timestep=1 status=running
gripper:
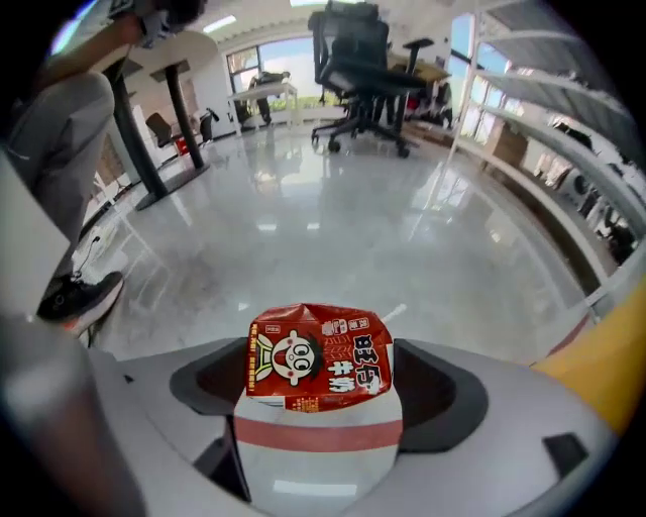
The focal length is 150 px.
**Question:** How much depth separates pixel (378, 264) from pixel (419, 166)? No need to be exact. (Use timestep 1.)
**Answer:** Pixel (419, 166) sits 371 mm further back.

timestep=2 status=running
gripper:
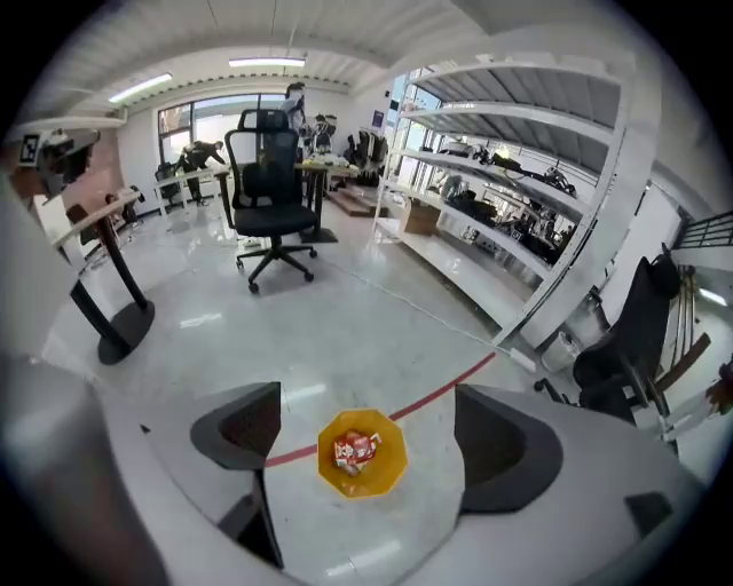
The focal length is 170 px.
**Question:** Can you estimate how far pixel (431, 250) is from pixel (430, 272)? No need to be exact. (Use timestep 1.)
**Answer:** approx 57 mm

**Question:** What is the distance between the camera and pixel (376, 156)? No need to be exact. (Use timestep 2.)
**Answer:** Its depth is about 4077 mm.

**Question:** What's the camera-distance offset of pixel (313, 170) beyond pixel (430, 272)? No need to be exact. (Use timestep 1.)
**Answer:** Pixel (313, 170) is farther by 287 mm.

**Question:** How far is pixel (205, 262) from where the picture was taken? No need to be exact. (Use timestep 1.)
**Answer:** Its depth is about 258 mm.

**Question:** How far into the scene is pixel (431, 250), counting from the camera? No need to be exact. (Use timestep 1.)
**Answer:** That's 262 mm.

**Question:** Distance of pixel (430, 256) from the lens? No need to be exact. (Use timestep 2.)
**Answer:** Approximately 1573 mm.

